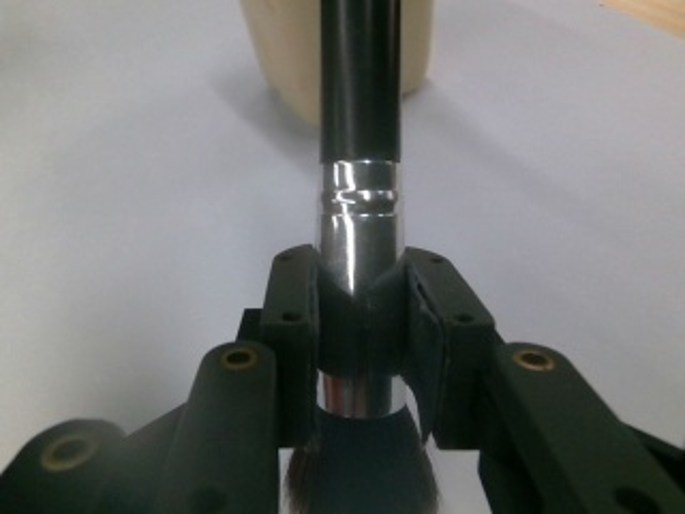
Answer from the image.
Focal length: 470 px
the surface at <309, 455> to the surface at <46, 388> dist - 17 centimeters
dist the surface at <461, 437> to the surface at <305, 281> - 4 centimeters
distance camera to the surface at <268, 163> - 25 centimeters
